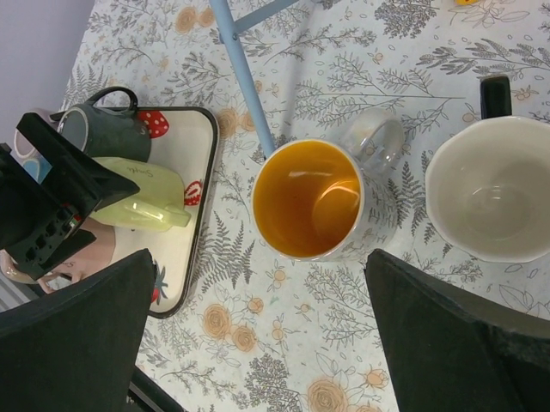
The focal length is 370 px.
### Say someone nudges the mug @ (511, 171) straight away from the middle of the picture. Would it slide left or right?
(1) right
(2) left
(1) right

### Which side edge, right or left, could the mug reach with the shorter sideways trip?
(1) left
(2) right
(2) right

